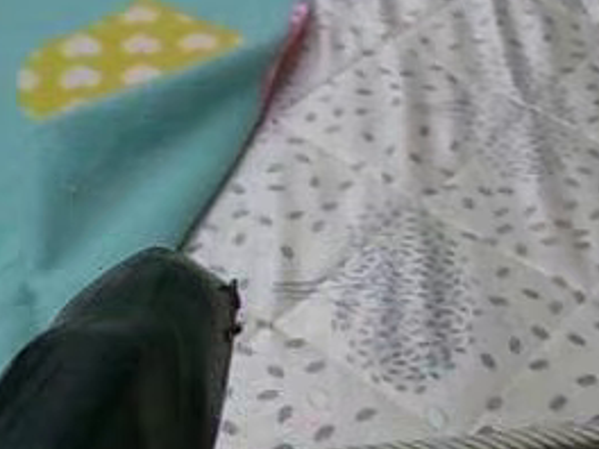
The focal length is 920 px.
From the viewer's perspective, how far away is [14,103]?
0.507m

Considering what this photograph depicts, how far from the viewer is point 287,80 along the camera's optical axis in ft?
1.717

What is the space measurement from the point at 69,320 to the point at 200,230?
1.190ft

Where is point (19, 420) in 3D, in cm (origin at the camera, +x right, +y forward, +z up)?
(-1.9, 6.9, -1.4)

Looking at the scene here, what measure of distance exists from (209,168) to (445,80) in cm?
14.9

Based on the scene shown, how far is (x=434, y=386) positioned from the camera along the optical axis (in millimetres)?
378

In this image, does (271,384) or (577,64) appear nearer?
(271,384)

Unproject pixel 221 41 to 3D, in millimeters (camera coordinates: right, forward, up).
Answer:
(-42, 544, 103)

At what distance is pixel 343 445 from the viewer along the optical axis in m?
0.361

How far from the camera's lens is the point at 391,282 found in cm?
41.8

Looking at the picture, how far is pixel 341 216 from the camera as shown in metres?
0.449

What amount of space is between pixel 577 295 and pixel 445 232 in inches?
2.76

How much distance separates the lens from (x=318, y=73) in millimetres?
529

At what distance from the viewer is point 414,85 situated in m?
0.521

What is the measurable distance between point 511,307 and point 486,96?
6.01 inches

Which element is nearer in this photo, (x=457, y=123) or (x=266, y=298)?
(x=266, y=298)

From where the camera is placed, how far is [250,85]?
478mm

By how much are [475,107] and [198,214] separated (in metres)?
0.165

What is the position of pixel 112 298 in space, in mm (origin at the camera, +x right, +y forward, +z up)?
(-16, 86, -7)

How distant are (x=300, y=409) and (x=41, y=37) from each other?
286mm
